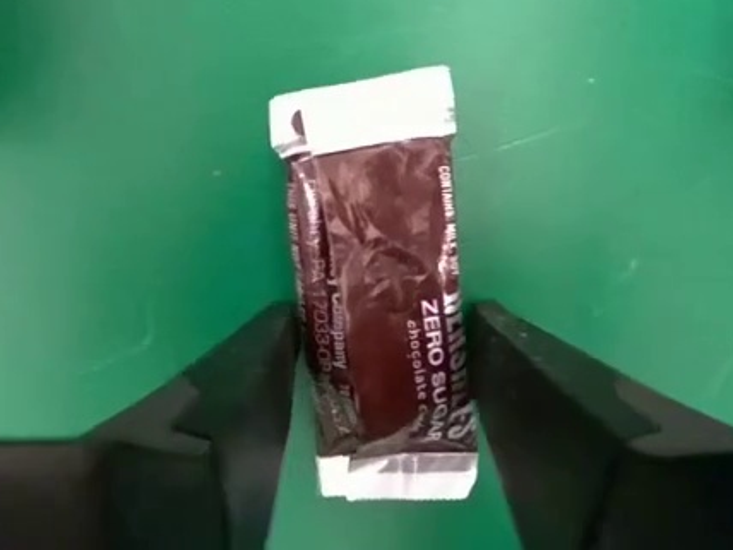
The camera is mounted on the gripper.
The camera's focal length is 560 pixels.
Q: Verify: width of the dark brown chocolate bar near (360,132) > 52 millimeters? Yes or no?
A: no
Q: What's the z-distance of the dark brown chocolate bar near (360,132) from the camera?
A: 85 millimeters
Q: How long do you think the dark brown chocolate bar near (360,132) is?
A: 69 millimeters
